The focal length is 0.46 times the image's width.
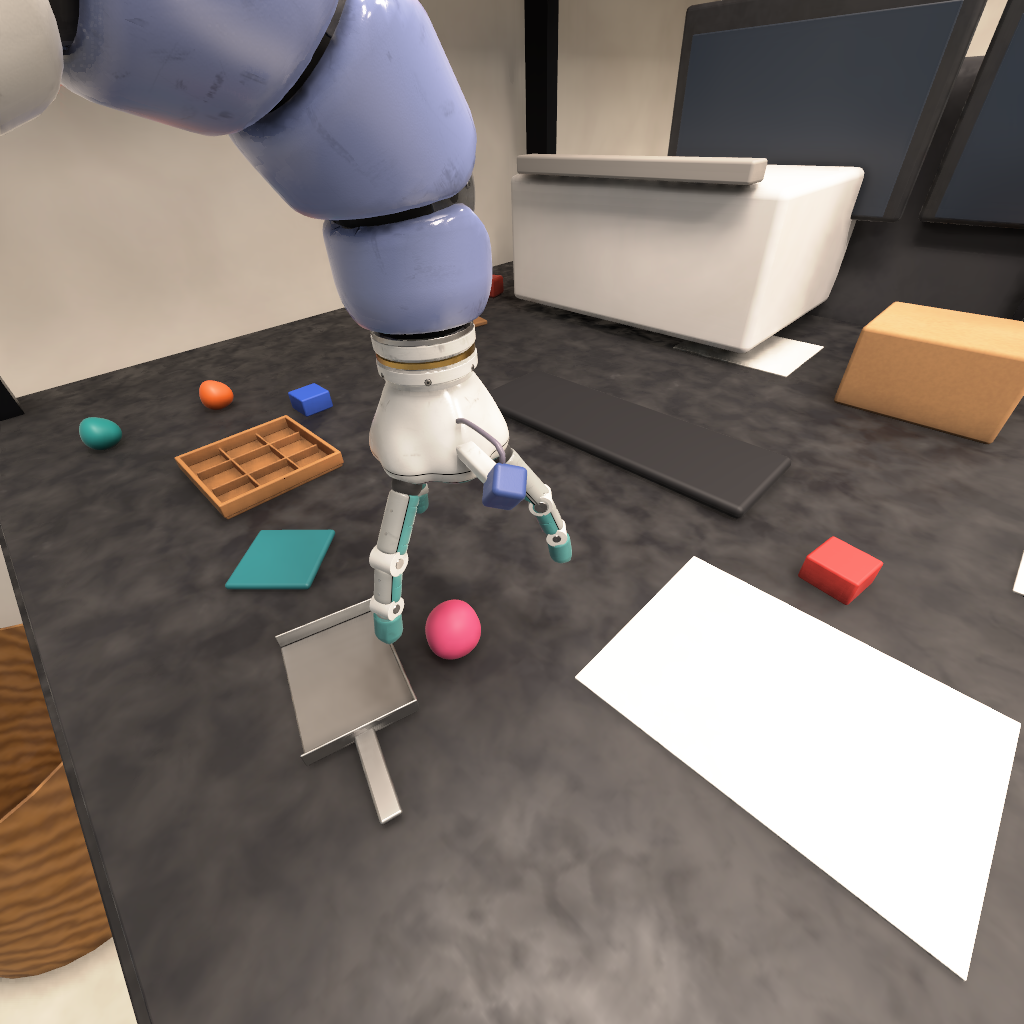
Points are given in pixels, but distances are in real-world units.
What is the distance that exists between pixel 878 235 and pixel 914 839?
3.709ft

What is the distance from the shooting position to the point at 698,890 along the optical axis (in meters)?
0.305

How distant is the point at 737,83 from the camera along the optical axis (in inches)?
38.81

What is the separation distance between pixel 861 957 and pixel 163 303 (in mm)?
1398

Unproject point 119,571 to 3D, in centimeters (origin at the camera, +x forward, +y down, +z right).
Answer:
(54.4, 6.5, -43.0)

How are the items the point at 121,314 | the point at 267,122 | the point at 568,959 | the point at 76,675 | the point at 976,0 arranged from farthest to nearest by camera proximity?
1. the point at 121,314
2. the point at 976,0
3. the point at 76,675
4. the point at 568,959
5. the point at 267,122

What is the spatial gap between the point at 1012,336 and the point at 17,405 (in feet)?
5.001

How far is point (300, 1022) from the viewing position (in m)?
0.266

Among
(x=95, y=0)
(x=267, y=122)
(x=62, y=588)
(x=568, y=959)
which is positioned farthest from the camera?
(x=62, y=588)

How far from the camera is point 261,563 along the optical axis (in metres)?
0.534

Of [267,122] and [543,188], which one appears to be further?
[543,188]

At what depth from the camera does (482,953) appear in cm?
28.6

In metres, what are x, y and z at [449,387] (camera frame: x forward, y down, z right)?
(0.285, -0.071, -0.036)

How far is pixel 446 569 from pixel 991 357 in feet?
2.404

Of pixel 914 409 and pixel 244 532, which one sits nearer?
pixel 244 532

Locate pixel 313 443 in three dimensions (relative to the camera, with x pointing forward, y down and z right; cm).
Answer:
(72.6, -10.0, -29.0)

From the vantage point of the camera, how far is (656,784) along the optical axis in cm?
35.3

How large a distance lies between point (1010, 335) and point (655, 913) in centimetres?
83.7

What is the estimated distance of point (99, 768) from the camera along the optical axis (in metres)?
0.376

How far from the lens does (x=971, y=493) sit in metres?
0.596

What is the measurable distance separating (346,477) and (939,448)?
2.644ft

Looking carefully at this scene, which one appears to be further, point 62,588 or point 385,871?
point 62,588

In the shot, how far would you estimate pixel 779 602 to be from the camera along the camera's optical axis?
474 mm
